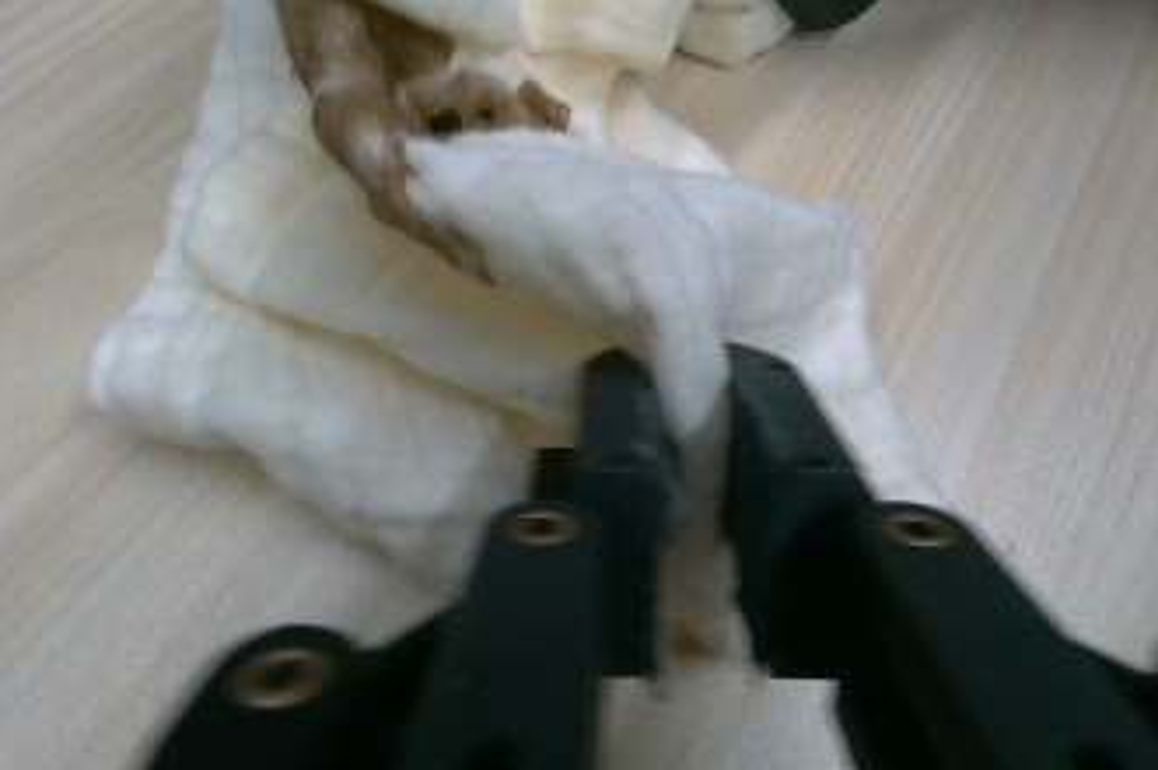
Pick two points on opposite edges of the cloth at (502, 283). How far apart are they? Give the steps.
Physical size ≈ 10.5 cm
Edge pixels: (148, 283), (862, 283)
Size in the image = 862 - 148 = 714 px
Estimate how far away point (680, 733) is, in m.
0.11
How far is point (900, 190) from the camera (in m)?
0.16
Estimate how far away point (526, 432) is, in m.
0.10
